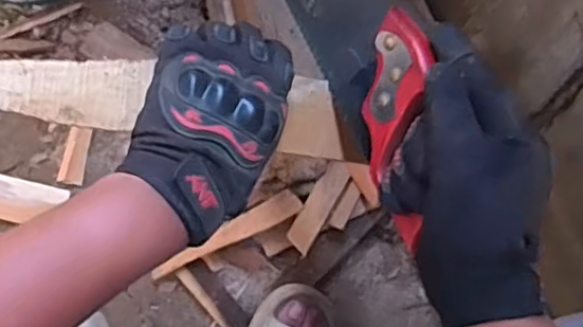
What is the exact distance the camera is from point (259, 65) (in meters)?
0.453

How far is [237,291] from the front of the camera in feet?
2.973

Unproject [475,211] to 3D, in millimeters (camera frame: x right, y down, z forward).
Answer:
(103, 27, 376)

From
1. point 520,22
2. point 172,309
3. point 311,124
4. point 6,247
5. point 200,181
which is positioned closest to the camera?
point 6,247

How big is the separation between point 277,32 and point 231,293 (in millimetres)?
357

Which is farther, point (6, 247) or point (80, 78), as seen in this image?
point (80, 78)

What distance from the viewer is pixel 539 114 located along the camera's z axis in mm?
725

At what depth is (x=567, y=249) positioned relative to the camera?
0.713 metres

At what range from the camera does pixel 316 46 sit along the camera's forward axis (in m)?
0.547

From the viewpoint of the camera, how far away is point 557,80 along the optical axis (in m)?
0.669

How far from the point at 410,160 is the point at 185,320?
0.562m

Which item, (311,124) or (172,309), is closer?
(311,124)

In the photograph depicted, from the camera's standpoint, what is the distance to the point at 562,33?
2.081 ft

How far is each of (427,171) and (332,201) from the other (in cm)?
48.0

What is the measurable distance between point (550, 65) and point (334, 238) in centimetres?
35.8

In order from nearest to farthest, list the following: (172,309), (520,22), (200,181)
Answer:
(200,181), (520,22), (172,309)

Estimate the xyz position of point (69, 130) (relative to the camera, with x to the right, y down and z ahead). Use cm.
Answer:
(-31.9, -4.7, 96.1)

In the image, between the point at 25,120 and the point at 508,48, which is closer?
the point at 508,48

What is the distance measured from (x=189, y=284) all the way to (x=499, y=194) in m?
0.576

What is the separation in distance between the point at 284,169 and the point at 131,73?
1.430 feet

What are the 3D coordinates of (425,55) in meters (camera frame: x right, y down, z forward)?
(0.088, -0.071, 0.437)

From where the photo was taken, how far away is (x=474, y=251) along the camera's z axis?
0.378 m

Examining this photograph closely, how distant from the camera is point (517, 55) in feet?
2.410
